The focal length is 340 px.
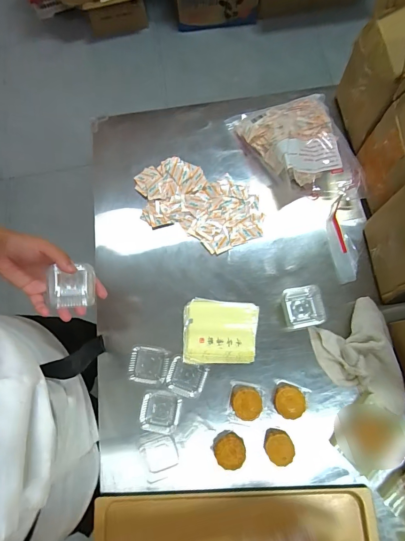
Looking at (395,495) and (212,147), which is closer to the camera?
(395,495)

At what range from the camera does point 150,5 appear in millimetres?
1843

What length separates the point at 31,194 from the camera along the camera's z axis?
69.67 inches

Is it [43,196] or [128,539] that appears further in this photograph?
[43,196]

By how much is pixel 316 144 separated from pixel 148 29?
182.4 cm

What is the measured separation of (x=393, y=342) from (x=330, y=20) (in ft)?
6.49

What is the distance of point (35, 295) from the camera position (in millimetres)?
511

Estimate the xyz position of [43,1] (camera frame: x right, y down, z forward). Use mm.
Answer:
(-880, -1492, 1887)

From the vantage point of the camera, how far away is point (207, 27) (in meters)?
1.85

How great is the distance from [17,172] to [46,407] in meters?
1.74

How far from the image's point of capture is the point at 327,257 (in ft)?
2.08

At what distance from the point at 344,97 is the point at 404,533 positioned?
29.85 inches

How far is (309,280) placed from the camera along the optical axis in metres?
0.62

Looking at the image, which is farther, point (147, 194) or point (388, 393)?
point (147, 194)

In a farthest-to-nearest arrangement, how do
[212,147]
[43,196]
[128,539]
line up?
[43,196] → [212,147] → [128,539]

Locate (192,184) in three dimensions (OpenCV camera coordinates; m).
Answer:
(-0.020, -0.169, 0.669)

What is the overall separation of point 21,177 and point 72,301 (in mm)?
1509

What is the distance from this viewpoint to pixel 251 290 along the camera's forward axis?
626 mm

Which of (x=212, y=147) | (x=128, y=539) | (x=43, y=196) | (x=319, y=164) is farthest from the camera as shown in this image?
(x=43, y=196)

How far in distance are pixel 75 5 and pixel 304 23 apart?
1.25 meters

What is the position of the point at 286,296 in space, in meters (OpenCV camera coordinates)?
(0.145, 0.045, 0.589)

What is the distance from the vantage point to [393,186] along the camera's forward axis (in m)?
0.53

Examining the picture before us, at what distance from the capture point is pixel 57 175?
1.73 meters
